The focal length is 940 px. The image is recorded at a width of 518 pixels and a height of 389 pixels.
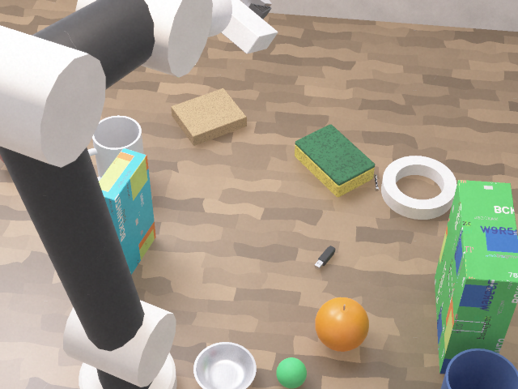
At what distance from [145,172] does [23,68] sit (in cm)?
57.3

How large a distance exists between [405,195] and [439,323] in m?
0.23

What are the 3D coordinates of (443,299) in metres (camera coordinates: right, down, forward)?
(0.248, 0.141, 1.261)

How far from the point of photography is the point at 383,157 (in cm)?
152.4

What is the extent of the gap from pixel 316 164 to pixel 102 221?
621 mm

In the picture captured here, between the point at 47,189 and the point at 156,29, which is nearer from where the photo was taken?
the point at 47,189

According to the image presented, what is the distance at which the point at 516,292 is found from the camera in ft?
3.63

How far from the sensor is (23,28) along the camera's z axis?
174.6 centimetres

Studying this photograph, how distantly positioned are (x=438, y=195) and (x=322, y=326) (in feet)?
1.06

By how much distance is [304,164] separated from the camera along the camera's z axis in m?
1.50

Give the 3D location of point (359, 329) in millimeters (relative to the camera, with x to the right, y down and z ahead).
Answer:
(133, 177, 1230)

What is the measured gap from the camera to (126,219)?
1276 mm

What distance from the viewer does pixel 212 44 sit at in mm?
1720

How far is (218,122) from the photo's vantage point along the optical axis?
5.065 ft

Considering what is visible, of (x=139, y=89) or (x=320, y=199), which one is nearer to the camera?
(x=320, y=199)

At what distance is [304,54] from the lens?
5.585 ft

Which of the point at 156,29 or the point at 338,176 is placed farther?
the point at 338,176
